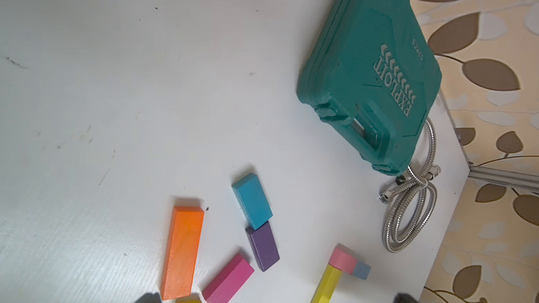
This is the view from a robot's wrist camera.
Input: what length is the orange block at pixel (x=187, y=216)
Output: 93 millimetres
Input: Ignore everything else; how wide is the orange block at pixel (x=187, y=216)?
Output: 29 millimetres
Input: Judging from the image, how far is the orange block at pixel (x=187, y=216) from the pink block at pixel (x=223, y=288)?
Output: 101 millimetres
